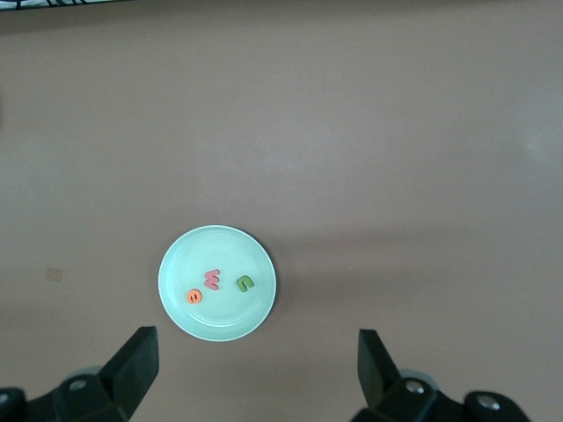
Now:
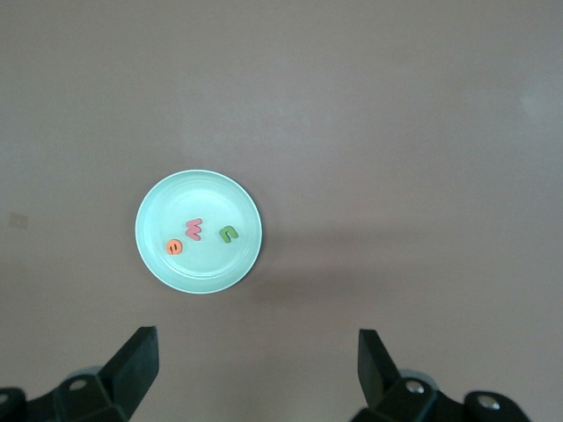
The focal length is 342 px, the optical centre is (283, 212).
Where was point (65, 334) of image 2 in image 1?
hidden
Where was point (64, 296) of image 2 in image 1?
[94, 344]
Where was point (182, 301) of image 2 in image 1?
[203, 347]
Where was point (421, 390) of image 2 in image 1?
on the gripper
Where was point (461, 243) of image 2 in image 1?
[472, 286]
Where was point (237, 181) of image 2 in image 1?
[252, 233]
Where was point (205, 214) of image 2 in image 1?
[222, 265]
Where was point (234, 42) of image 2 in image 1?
[245, 106]
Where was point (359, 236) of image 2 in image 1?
[370, 281]
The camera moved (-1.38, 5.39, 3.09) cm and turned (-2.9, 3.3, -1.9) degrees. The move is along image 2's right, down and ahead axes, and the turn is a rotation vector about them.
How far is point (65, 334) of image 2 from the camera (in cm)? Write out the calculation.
In image 1: hidden, so can't triangulate
Depth by eye ≈ 57.8 cm
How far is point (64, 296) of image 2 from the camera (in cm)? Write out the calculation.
In image 1: (94, 344)
Lens distortion: small
With the camera's turn undone = (94, 344) rotated by (2.9, -3.3, 1.9) degrees = (67, 322)
Parallax in y = 322 - 296 = 26 px
Pixels from centre = 322 - 212 = 110 px
Depth = (focal length × move down - pixels from centre × move ahead) / parallax = (342 × 5.39 - 110 × 3.09) / 26 = (1843.38 - 339.9) / 26 = 1503.48 / 26 = 57.8 cm
